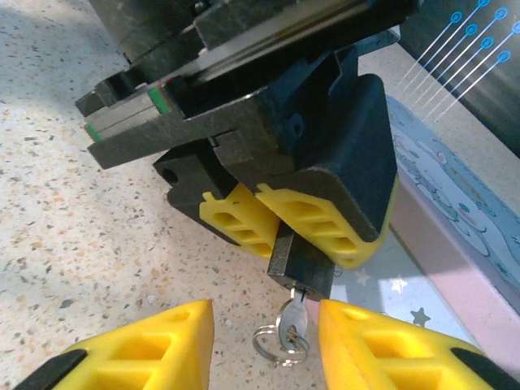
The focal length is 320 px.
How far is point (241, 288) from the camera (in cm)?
17.9
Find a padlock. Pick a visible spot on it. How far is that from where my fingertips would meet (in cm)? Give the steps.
Where the fingertips would meet: at (265, 316), depth ≈ 9.3 cm
Padlock: at (303, 264), depth ≈ 10.6 cm
Ahead = object depth - fingertip depth = 10.6 - 9.3 = 1.3 cm
Right of the fingertips ≈ 1.3 cm
Down from the fingertips ≈ -1.3 cm
Total distance = √(ahead² + right² + down²) = √(1.3² + 1.3² + (-1.3)²) = 2.3 cm
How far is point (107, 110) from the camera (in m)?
0.085
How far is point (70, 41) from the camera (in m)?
0.241
